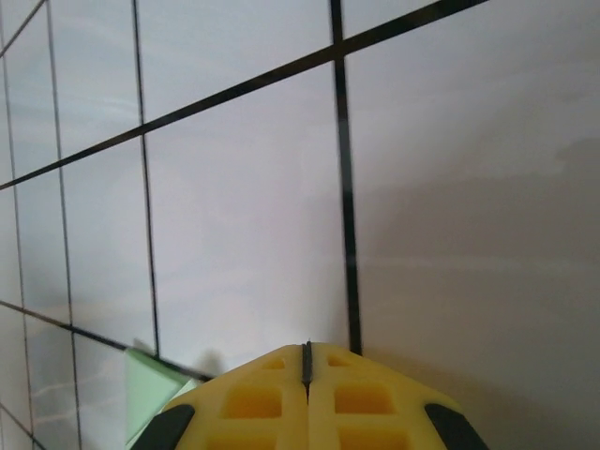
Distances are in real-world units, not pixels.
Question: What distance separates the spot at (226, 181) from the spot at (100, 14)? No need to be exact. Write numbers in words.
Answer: twelve centimetres

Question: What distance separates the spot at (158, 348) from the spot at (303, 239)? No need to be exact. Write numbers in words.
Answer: ten centimetres

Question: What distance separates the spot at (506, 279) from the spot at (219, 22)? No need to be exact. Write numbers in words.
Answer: twelve centimetres

